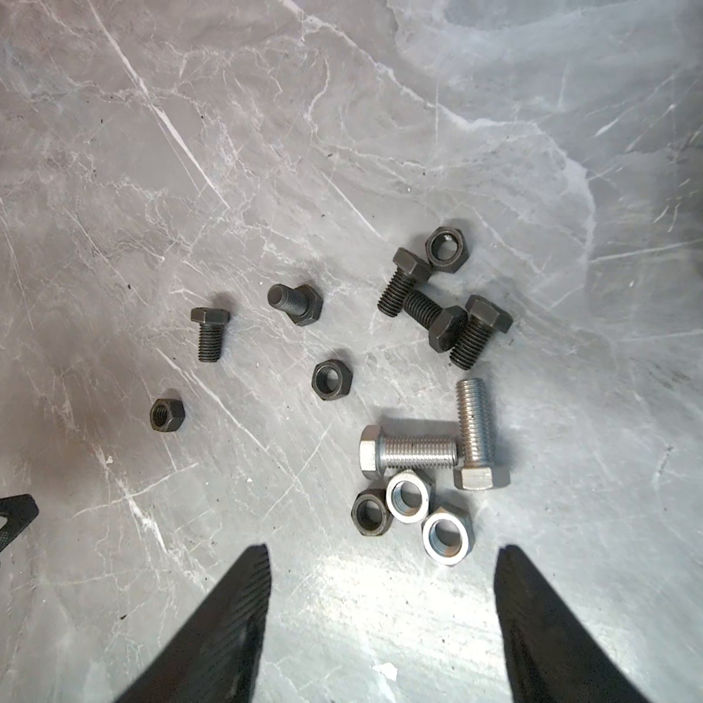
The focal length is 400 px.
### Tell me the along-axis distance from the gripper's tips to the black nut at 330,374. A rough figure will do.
14 cm.

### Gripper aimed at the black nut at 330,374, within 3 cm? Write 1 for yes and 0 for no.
0

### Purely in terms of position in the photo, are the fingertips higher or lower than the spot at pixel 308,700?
Higher.

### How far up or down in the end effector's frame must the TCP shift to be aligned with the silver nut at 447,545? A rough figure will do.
Down: 9 cm.

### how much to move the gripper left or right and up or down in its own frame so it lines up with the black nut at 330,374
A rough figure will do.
Left: 3 cm, down: 4 cm.

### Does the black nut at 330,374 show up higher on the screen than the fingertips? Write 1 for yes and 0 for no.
1.

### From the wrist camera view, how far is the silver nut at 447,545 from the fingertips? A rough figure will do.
12 cm.

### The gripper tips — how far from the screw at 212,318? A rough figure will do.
21 cm.

